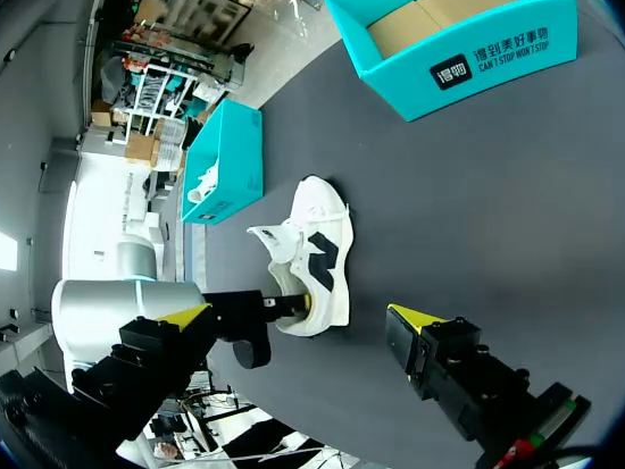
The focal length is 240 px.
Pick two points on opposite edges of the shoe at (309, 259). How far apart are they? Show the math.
Physical size ≈ 23.0 cm
Edge pixels: (293, 204), (330, 326)
Size in the image = √((330 - 293)² + (326 - 204)²) = 127 px
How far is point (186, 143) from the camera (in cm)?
152.3
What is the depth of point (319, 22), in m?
1.771
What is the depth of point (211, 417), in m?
1.308
